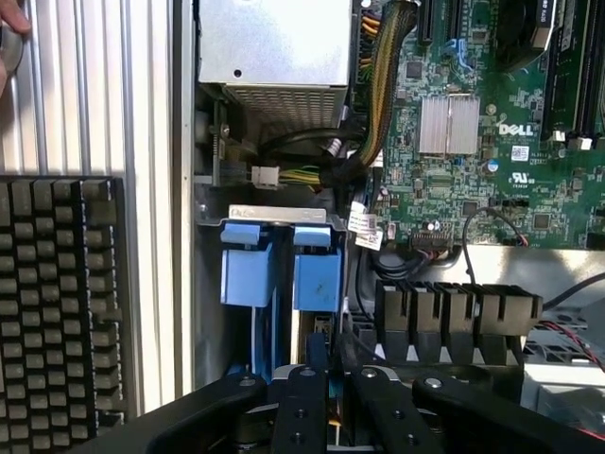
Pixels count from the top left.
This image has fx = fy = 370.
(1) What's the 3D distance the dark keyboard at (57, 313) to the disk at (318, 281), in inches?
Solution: 10.4 inches
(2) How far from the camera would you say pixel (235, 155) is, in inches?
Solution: 8.0 inches
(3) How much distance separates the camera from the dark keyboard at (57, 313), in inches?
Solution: 12.4 inches
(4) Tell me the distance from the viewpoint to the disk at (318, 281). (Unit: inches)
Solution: 6.8 inches
